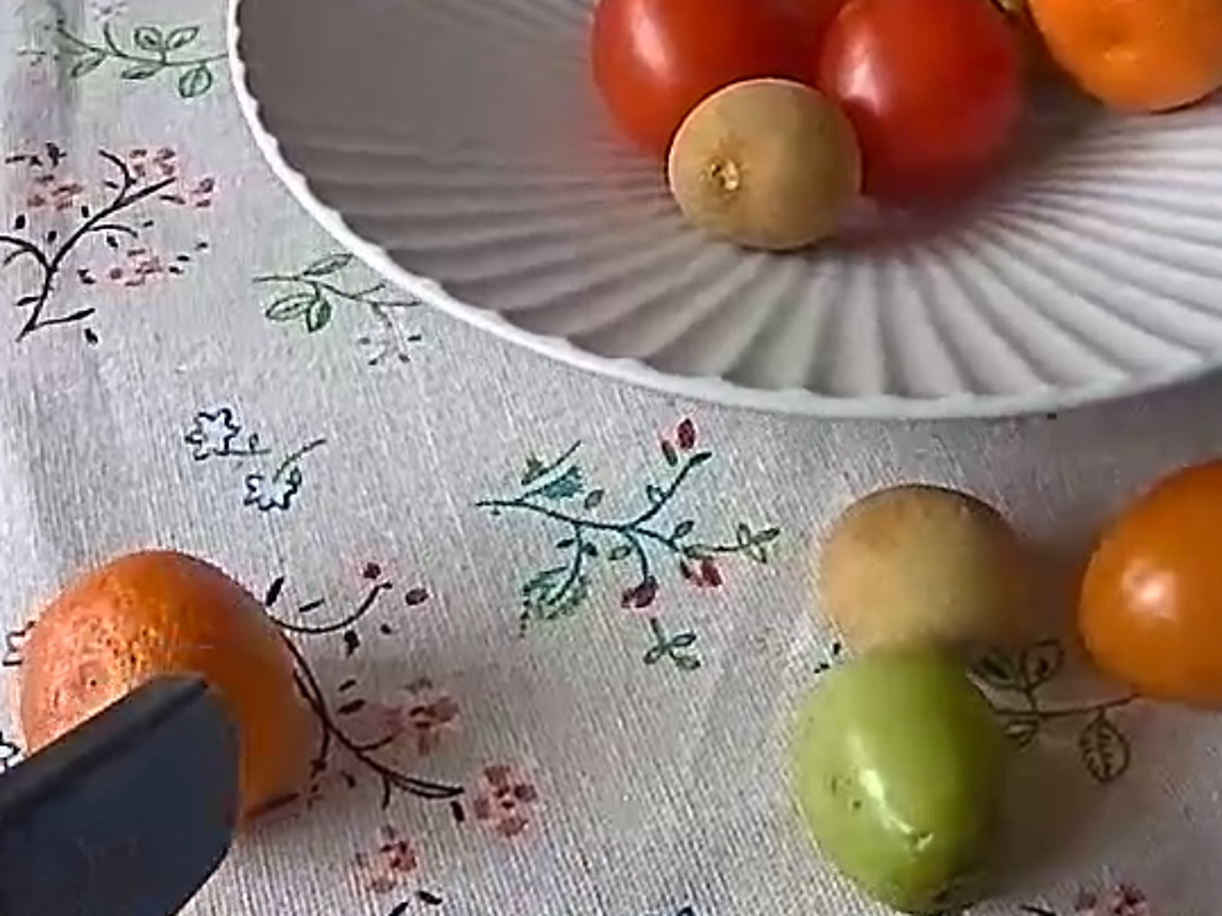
(1) Do you know how wide the small brown kiwi at (765,159) is? Roughly is fine.
Solution: 3 centimetres
(2) How far is the orange tomato at (1218,579) from the green tomato at (889,751)? Roughly is fine.
Solution: 5 centimetres
(3) Before the grasp: does the green tomato at (889,751) fit within a 1 centimetre grip aperture?
Solution: no
(4) What's the range from the camera to the orange tomato at (1218,579)? Roughly is fine.
Solution: 21 centimetres
